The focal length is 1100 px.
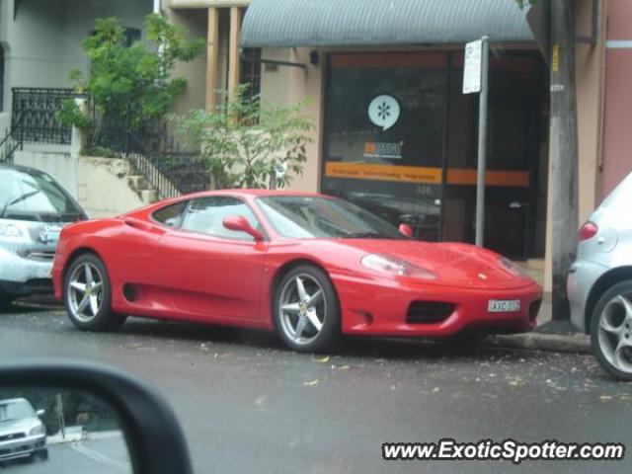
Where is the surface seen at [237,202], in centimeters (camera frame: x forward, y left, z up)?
(988, 70, 31)

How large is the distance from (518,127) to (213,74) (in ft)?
19.0

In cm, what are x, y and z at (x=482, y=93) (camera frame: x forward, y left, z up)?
(1026, -155, 134)

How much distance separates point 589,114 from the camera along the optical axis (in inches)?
500

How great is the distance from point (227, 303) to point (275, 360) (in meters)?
0.98

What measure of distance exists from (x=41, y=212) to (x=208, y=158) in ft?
7.61

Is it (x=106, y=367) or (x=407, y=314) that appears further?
(x=407, y=314)

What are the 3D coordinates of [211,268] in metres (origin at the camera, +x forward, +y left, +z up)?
(9.55, 0.90, -0.27)

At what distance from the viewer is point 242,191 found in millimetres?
10047

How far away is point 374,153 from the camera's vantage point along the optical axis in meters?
14.9

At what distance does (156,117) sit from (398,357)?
9996 millimetres

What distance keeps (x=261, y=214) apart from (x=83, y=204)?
8902 mm

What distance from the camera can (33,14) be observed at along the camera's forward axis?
21484 mm

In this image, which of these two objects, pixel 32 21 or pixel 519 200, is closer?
pixel 519 200

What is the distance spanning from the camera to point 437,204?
1444 cm

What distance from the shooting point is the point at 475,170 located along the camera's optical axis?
1443 centimetres

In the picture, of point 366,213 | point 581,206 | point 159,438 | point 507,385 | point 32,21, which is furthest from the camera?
point 32,21

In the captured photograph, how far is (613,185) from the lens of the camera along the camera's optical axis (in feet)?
41.7

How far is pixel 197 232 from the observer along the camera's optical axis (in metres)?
9.91

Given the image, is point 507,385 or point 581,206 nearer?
point 507,385

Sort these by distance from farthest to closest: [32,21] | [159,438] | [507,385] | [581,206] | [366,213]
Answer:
1. [32,21]
2. [581,206]
3. [366,213]
4. [507,385]
5. [159,438]

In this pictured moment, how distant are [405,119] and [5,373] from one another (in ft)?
41.4

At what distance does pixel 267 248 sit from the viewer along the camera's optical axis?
923cm
